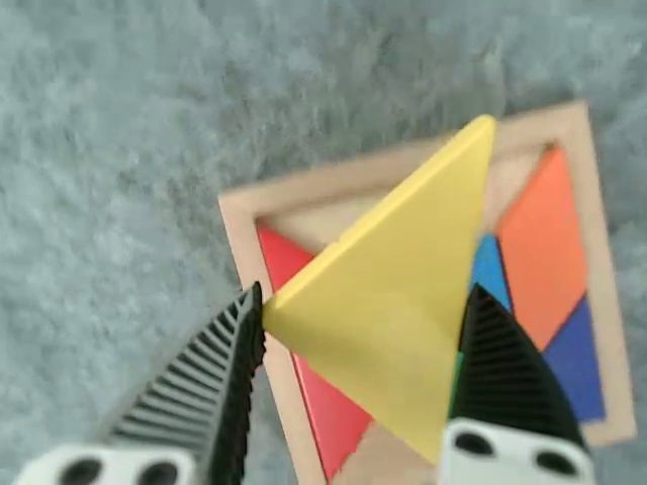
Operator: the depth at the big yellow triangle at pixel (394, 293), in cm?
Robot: about 10.5 cm
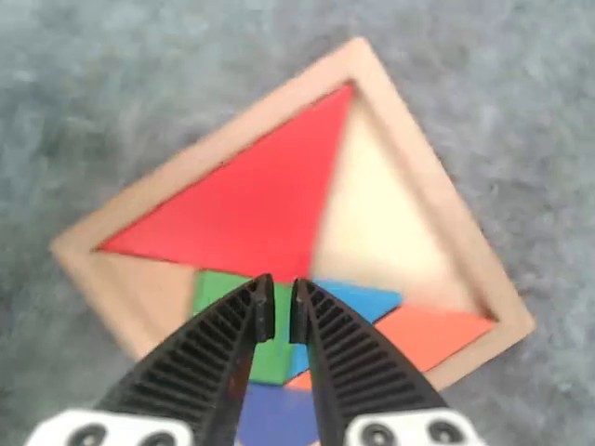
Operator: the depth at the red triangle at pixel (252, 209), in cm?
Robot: about 14.4 cm
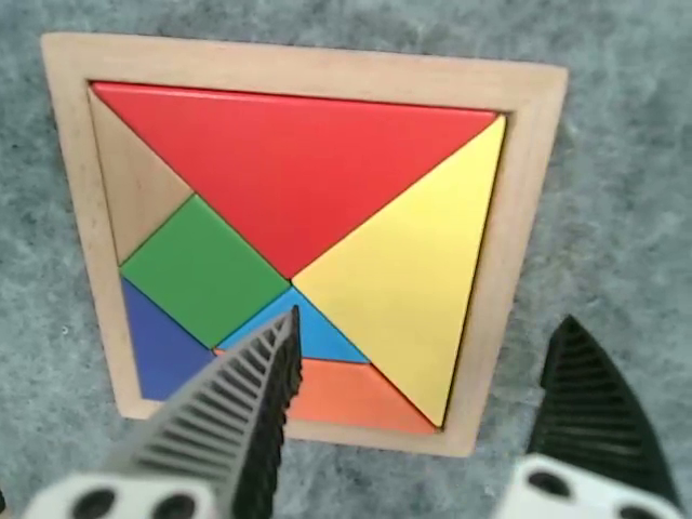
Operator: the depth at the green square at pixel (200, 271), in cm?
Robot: about 13.9 cm
